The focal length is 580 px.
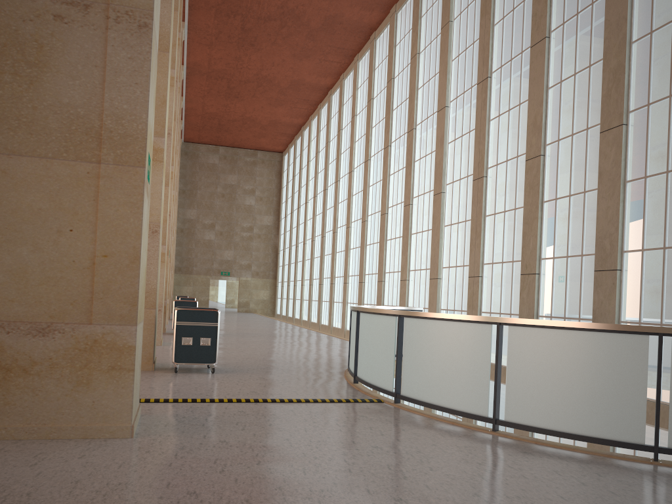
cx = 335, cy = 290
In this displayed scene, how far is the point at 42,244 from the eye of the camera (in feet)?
24.0

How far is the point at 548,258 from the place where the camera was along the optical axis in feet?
54.8

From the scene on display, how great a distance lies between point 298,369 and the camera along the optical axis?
50.6 ft

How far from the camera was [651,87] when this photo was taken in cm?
1331

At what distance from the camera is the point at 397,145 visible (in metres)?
29.2

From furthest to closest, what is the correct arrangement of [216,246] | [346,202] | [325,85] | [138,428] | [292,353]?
[216,246], [325,85], [346,202], [292,353], [138,428]

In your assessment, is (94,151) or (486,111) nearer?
(94,151)

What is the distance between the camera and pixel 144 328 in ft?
45.5

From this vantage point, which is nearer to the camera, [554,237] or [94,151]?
[94,151]

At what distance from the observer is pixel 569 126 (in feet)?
52.9

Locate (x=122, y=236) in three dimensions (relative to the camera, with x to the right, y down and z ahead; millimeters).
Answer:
(-2765, -692, 7517)

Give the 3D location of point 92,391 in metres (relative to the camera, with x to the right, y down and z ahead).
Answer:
(-3.11, 1.29, 7.42)

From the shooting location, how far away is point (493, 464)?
7073 mm

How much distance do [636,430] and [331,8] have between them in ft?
94.9

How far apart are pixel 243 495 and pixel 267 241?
188ft

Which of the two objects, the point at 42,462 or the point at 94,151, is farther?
the point at 94,151

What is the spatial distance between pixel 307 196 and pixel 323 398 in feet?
128

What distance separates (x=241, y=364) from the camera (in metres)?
16.0

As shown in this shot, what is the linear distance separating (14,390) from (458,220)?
701 inches

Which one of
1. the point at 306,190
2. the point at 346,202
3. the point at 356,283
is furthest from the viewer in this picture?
the point at 306,190

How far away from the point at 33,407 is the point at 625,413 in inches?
301

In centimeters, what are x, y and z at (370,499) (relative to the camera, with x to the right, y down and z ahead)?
(33, 203, 563)

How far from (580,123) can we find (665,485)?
11.7 m
